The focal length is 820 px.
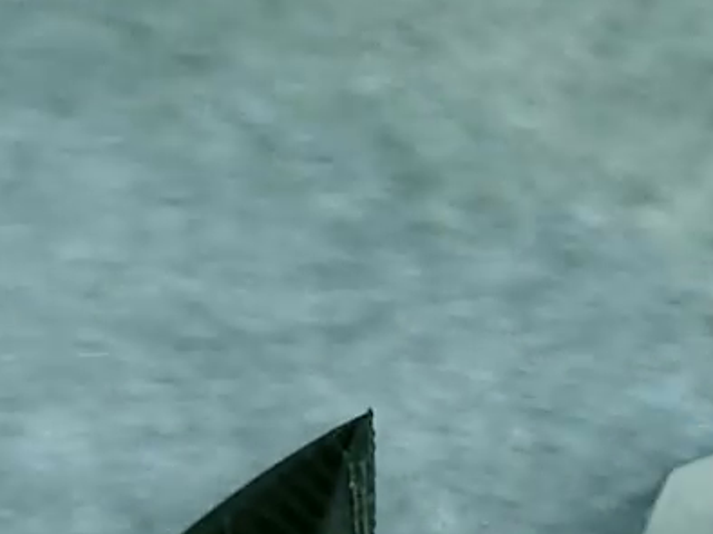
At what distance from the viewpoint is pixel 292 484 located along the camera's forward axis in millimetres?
106

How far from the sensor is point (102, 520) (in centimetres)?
12.1

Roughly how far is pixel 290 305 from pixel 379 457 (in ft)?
0.08

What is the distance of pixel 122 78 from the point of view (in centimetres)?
10.6

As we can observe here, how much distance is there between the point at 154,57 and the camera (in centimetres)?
10.5

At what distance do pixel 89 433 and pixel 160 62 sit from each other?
0.05 meters

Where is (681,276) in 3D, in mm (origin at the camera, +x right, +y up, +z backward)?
(42, -1, -103)

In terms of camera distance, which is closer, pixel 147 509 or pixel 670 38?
pixel 670 38

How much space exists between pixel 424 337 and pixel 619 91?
1.56 inches

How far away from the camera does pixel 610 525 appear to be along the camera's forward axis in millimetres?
113

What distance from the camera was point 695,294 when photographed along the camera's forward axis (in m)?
0.10

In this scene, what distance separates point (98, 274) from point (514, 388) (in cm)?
5.8

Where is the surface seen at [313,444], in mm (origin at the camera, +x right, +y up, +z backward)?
(-6, -24, -112)

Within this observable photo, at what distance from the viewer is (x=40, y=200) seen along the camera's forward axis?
0.362 ft

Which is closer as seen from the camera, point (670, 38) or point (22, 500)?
point (670, 38)

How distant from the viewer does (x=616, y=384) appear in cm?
10.8

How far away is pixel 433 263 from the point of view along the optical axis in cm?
10.7

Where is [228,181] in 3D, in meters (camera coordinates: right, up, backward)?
(-0.016, 0.011, -0.107)

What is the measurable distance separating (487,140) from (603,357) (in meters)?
0.03
